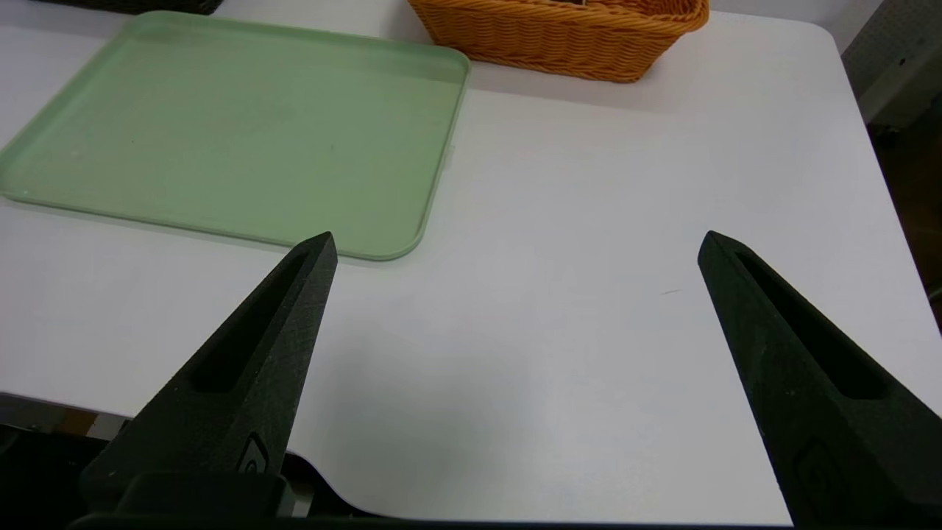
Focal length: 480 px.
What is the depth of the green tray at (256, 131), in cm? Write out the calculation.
True span: about 38.0 cm
Edges: (57, 95), (443, 159)
Apparent span = sqrt((443 - 57)^2 + (159 - 95)^2) = 391 px
Distance from the camera = focal length * true span / apparent span = 480 * 38.0 / 391 = 46.6 cm
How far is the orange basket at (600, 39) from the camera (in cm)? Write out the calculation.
True span: about 23.5 cm
Edges: (434, 41), (674, 41)
Apparent span = 674 - 434 = 240 px
Distance from the camera = focal length * true span / apparent span = 480 * 23.5 / 240 = 47.0 cm
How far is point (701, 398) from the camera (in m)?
0.325
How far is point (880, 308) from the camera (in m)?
0.365
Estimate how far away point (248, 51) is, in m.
0.505
